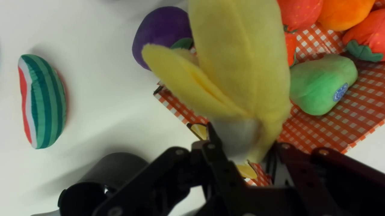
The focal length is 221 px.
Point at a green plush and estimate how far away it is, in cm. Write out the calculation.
Location: (325, 83)
Opposite edges: (316, 60), (331, 108)
Apparent span = sqrt((331 - 316)**2 + (108 - 60)**2) = 50 px
Physical span ~ 5.8 cm
Distance = focal length * physical span / apparent span = 221 * 5.8 / 50 = 25.6 cm
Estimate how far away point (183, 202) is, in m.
0.36
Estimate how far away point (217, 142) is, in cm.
13.5
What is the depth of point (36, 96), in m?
0.28
